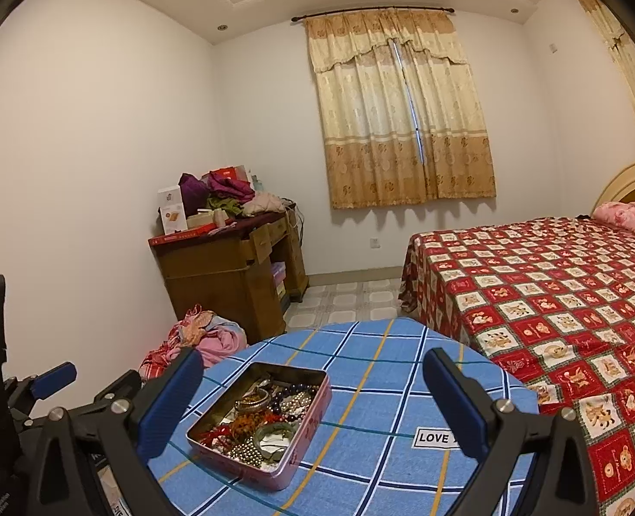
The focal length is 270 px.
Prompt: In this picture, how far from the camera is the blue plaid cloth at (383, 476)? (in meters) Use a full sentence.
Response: The blue plaid cloth at (383, 476) has a depth from the camera of 0.225 meters.

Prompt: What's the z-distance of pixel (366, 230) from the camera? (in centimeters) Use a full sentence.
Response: From where the picture was taken, pixel (366, 230) is about 232.8 centimeters away.

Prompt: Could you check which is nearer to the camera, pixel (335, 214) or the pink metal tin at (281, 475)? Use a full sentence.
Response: Comparing how far pixel (335, 214) and the pink metal tin at (281, 475) are from the camera, the nearer is the pink metal tin at (281, 475).

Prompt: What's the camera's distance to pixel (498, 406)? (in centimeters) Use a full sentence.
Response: Looking through the camera, pixel (498, 406) is about 6.1 centimeters away.

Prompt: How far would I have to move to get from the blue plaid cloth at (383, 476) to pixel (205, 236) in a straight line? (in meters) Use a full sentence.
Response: Taking depth into account, the blue plaid cloth at (383, 476) and pixel (205, 236) are 1.258 meters apart.

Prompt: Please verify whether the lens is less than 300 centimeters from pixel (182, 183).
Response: yep

